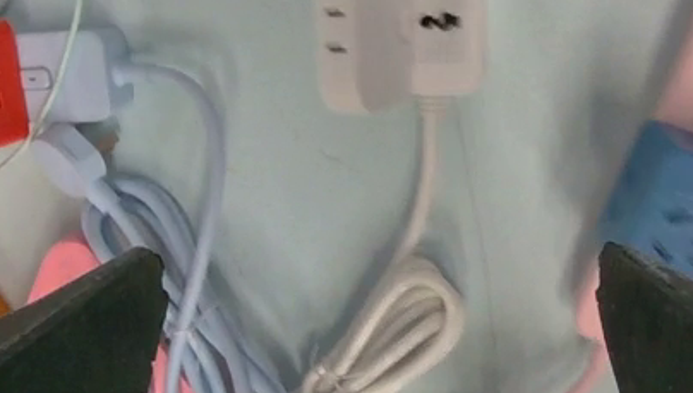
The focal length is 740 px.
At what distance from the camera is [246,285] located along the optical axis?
40.2 centimetres

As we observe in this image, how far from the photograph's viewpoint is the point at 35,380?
9.7 centimetres

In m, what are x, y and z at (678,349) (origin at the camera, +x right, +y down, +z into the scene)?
(0.050, 0.023, 0.108)

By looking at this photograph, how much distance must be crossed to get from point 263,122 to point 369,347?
0.125 m

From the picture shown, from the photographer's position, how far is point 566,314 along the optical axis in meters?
0.366

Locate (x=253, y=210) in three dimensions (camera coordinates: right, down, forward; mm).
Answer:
(-48, 7, 389)

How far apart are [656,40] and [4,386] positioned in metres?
0.307

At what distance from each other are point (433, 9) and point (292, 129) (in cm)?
9.9

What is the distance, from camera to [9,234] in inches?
16.87

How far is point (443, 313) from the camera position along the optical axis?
35.8 cm

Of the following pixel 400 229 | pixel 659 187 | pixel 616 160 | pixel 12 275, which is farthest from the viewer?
pixel 12 275

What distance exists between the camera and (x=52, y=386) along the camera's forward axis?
10.1 cm

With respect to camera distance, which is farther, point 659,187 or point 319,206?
point 319,206

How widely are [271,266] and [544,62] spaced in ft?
0.573

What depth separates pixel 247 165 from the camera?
1.257 feet

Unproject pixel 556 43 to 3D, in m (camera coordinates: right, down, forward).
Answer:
(0.097, -0.070, 0.332)

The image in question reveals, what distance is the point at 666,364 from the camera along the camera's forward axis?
0.372ft

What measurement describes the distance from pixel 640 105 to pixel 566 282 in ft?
0.306

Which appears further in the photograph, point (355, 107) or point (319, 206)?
point (319, 206)

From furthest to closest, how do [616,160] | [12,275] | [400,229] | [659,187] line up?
[12,275] → [400,229] → [616,160] → [659,187]

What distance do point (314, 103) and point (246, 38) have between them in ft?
0.152

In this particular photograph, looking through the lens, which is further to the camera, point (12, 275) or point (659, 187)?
point (12, 275)

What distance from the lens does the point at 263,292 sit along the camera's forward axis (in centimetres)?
40.1
